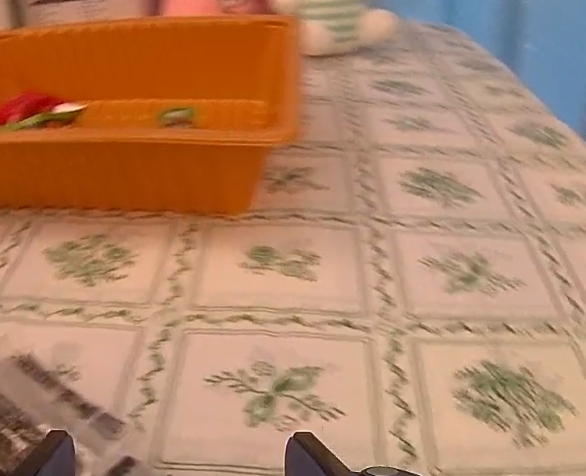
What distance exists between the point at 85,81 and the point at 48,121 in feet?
0.30

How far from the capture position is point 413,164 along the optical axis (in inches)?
15.92

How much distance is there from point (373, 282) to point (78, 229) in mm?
167

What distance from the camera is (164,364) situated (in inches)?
9.71

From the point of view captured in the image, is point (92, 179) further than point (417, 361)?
Yes

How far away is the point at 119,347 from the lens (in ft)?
0.83

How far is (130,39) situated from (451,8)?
515 millimetres

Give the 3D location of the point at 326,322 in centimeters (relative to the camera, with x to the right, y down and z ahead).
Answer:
(1.5, 3.8, 27.3)

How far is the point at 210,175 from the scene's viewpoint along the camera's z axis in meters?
0.32

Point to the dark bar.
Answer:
[28,411]

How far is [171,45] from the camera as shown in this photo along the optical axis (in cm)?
45.8

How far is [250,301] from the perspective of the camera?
11.12 inches

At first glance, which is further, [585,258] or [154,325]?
[585,258]

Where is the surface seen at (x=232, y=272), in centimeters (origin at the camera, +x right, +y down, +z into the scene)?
(-3.0, 1.7, 30.0)

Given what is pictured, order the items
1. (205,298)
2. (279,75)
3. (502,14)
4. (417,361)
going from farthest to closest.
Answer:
(502,14) > (279,75) > (205,298) > (417,361)

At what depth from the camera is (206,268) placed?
0.994 ft

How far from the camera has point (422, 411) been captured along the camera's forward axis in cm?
23.0

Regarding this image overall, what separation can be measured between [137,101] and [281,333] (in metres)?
0.29
